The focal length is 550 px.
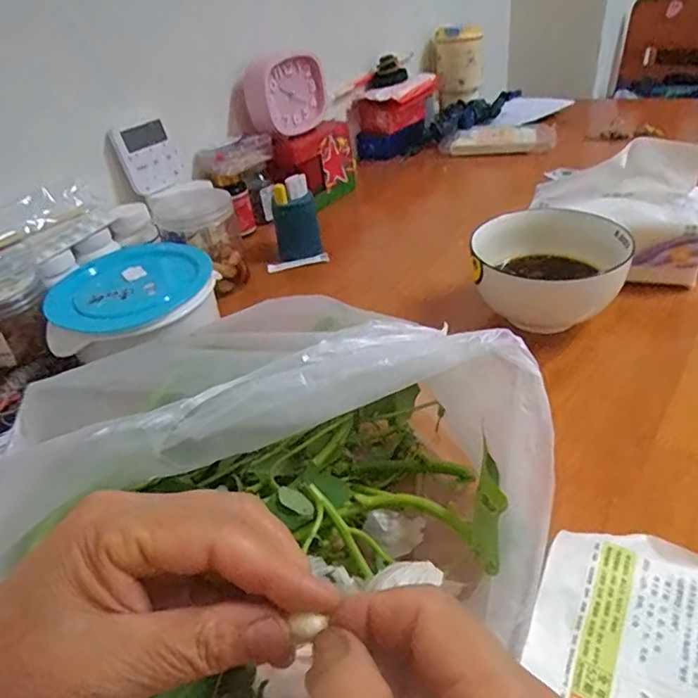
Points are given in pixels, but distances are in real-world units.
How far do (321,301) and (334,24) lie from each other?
1.06 meters

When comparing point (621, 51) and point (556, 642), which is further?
point (621, 51)

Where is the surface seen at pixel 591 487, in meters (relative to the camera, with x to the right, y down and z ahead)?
(0.163, 0.094, 0.368)

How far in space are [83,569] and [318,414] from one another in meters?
0.15

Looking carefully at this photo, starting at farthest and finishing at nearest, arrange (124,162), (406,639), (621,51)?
(621,51) > (124,162) > (406,639)

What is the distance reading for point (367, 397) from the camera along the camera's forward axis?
1.038ft

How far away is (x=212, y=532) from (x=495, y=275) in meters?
0.37

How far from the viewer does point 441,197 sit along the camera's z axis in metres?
0.95

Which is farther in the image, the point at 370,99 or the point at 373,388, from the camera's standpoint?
the point at 370,99

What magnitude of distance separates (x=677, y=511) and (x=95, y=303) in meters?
0.50

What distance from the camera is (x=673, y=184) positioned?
0.52 metres

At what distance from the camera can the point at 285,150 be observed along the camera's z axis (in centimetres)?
78.6

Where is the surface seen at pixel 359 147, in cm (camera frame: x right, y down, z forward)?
(1.9, -38.0, 102.9)

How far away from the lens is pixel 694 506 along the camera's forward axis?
0.35 metres

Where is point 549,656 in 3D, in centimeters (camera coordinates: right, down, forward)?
(10.1, 15.4, 27.4)

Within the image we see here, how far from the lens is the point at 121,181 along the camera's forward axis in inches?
26.26

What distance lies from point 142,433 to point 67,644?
12.0cm

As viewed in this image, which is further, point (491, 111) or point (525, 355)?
point (491, 111)

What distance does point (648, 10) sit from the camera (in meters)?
1.46

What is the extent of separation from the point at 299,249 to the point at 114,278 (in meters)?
0.24

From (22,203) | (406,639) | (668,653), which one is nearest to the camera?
(406,639)

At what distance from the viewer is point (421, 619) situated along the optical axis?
0.17 metres

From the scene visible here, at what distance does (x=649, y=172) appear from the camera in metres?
0.53
